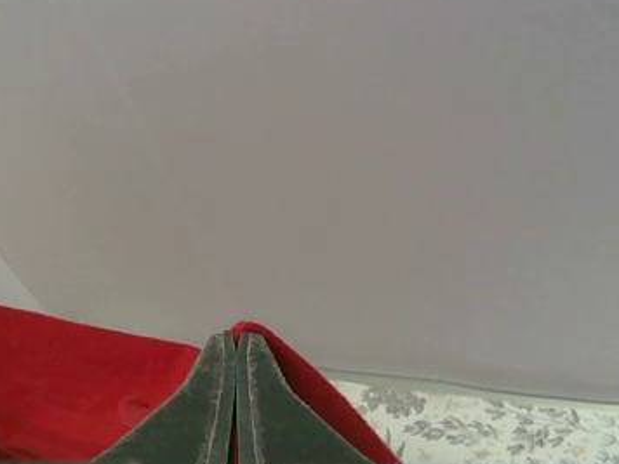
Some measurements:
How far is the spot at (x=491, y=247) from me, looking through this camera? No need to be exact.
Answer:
69cm
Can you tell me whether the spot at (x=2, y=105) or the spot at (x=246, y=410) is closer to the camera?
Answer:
the spot at (x=246, y=410)
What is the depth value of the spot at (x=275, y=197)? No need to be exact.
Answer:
75cm
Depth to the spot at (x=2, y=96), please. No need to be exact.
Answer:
78cm
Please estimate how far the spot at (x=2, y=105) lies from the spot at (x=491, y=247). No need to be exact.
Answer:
58cm
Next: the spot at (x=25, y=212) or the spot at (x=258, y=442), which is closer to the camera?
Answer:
the spot at (x=258, y=442)
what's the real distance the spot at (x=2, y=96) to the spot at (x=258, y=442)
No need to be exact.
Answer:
81cm
